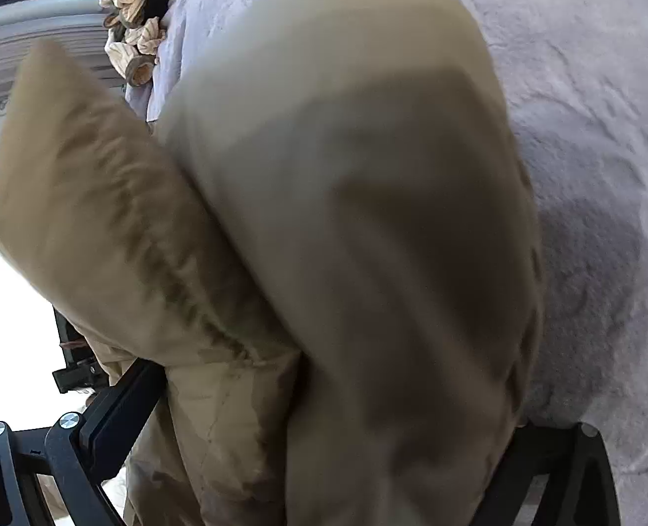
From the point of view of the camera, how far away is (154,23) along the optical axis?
0.488 meters

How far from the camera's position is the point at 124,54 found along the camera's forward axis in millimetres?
603

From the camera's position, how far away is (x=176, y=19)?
0.399m

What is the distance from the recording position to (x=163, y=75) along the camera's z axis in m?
0.462
